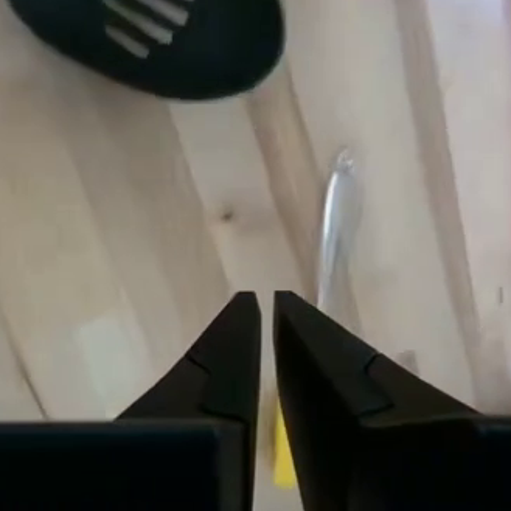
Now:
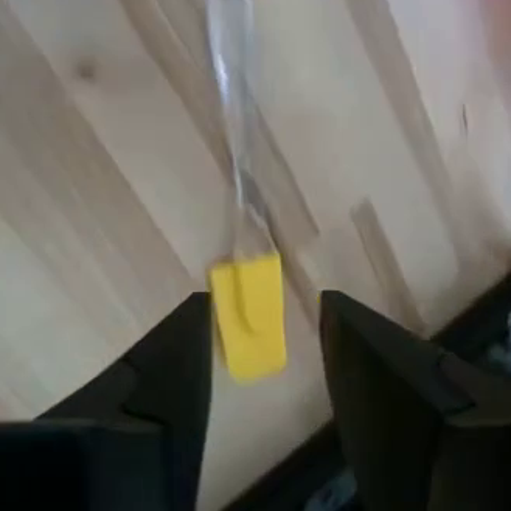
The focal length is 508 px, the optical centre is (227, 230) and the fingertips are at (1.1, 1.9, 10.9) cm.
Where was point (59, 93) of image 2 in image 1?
[203, 228]
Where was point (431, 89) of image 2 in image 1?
[479, 272]
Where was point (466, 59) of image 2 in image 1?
[510, 252]
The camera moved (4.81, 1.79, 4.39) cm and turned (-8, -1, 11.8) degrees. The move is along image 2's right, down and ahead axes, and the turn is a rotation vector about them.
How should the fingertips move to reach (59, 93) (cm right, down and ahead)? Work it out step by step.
Same point in image 1: (203, 228)
Lens distortion: small
With the camera's turn undone = (203, 228) rotated by (8, 1, -11.8) degrees = (204, 161)
Shift in x = 204 - 59 = 145 px
Pixels from centre = 204 - 227 = -23 px
Depth = (focal length × move right - pixels from centre × move ahead) / shift = (508 × 4.81 - (-23) × 4.39) / 145 = (2443.48 - (-100.97)) / 145 = 2544.45 / 145 = 17.5 cm
Right of the camera = (x - centre x) × depth / focal length = (59 - 227) × 17.5 / 508 = -5.8 cm
Down from the camera = (y - centre y) × depth / focal length = (93 - 230) × 17.5 / 508 = -4.7 cm
From the fingertips = (right, down, depth) - fingertips = (-5.8, -4.7, 17.5) - (1.1, 1.9, 10.9) = (-6.9, -6.6, 6.6) cm
Between the fingers? no
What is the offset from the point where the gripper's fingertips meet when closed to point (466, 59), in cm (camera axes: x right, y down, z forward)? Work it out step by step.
Same point in image 1: (510, 252)
Lens distortion: small
With the camera's turn undone = (510, 252) rotated by (8, 1, -11.8) degrees = (516, 121)
Shift in y = 121 - 59 = 62 px
Pixels from centre = 121 - 230 = -109 px
Depth = (focal length × move down - pixels from centre × move ahead) / shift = (508 × 1.79 - (-109) × 4.39) / 62 = (909.32 - (-478.51)) / 62 = 1387.83 / 62 = 22.4 cm
Right of the camera ≈ 10.7 cm
Down from the camera ≈ -7.6 cm
From the fingertips = (right, down, depth) - fingertips = (10.7, -7.6, 22.4) - (1.1, 1.9, 10.9) = (9.6, -9.5, 11.5) cm
Between the fingers? no
